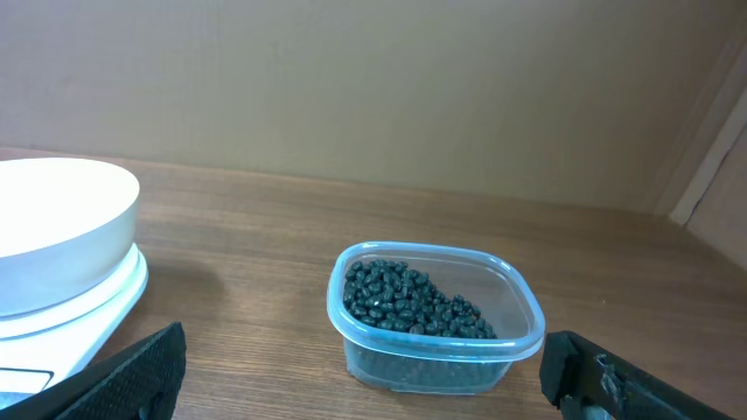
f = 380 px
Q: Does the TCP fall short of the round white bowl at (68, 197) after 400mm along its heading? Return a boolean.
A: false
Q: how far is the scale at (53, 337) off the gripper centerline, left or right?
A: Lining my fingers up with the scale takes a sideways move of 229mm to the left.
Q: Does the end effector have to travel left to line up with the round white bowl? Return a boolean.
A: true
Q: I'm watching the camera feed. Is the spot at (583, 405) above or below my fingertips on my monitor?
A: In the picture, the spot at (583, 405) is below the fingertips.
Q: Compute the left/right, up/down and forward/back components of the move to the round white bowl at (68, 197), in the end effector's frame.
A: The TCP reaches the round white bowl at (68, 197) after a tool-frame translation of 289mm to the left, 67mm down and 255mm forward.
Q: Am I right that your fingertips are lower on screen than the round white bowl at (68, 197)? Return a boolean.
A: True.
